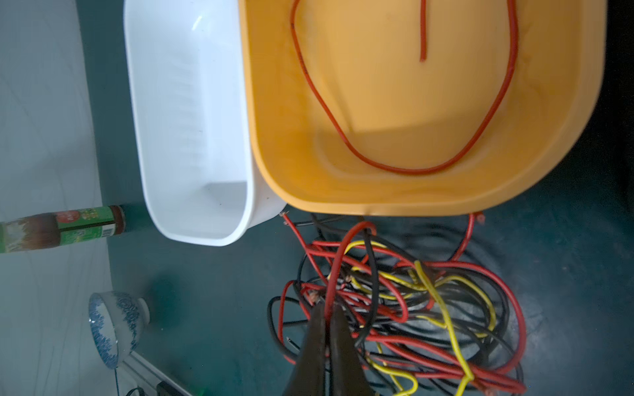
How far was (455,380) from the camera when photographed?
16.2cm

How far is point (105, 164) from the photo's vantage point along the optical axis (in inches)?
17.67

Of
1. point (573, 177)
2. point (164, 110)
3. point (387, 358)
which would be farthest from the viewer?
point (164, 110)

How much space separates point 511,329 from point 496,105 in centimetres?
13.3

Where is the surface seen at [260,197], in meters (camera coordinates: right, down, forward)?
(-0.050, 0.005, 0.166)

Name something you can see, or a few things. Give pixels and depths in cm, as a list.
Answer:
- patterned bowl (113,325): 34.1 cm

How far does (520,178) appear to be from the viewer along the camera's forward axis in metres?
0.09

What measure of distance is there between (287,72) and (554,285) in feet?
0.72

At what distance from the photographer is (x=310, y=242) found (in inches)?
8.43

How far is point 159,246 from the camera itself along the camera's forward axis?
14.45 inches

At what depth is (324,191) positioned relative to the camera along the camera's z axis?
150mm

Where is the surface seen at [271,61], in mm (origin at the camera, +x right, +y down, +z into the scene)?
(-40, -88, 160)

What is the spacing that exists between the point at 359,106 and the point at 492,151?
0.309 ft

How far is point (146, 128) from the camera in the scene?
0.23 meters

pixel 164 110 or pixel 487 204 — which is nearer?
pixel 487 204

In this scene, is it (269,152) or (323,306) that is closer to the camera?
(323,306)

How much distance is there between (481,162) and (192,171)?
29.0 cm

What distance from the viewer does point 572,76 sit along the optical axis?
7.8 centimetres
